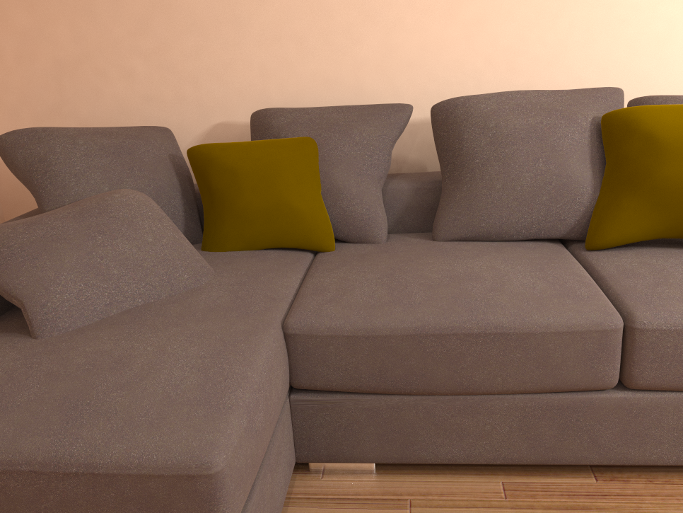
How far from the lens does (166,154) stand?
2758 millimetres

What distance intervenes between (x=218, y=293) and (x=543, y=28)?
1.95 m

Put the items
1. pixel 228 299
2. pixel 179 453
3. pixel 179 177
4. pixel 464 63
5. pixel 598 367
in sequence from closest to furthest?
pixel 179 453 < pixel 598 367 < pixel 228 299 < pixel 179 177 < pixel 464 63

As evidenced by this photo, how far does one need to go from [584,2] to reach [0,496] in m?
2.89

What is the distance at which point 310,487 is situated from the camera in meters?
2.00

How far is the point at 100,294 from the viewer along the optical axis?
1927 mm

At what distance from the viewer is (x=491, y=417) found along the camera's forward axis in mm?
1909

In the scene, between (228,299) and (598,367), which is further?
(228,299)

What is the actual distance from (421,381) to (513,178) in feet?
3.11

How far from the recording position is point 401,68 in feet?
9.86

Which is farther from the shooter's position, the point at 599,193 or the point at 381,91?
the point at 381,91

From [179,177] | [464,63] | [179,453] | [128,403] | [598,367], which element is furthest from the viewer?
[464,63]

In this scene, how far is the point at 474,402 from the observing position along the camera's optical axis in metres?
1.90

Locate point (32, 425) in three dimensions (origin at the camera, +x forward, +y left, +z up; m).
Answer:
(1.41, 0.70, -0.38)

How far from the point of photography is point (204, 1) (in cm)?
300

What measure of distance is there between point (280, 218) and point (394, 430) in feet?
3.21

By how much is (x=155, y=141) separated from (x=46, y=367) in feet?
4.60

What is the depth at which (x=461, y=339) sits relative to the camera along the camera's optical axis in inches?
72.0

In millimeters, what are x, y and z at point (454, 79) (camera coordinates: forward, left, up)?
(2996, -537, 842)

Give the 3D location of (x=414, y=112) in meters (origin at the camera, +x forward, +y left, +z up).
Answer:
(3.06, -0.36, 0.70)

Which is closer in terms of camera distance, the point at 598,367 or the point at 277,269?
the point at 598,367

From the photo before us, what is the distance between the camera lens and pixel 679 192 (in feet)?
6.98

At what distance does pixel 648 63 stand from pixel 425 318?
6.20 feet
